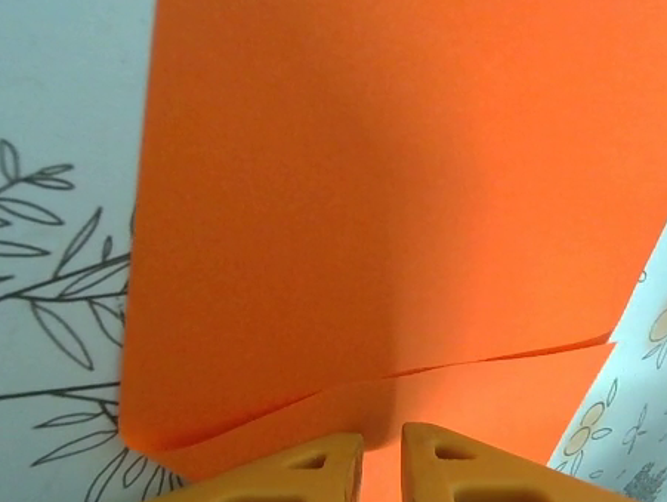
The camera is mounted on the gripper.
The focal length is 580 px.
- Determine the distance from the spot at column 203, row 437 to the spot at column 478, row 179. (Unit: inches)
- Estimated: 2 inches.
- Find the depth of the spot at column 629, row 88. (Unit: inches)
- Looks like 4 inches.
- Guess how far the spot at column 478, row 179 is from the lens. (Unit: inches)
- Roughly 3 inches.
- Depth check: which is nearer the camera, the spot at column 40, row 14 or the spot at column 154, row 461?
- The spot at column 40, row 14, by the look of it.
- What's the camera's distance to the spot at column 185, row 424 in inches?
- Around 3 inches.
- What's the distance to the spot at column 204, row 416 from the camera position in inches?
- 3 inches, roughly.
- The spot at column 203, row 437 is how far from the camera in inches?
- Roughly 3 inches from the viewpoint.
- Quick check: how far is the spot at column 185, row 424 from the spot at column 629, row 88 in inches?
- I'd say 3 inches.
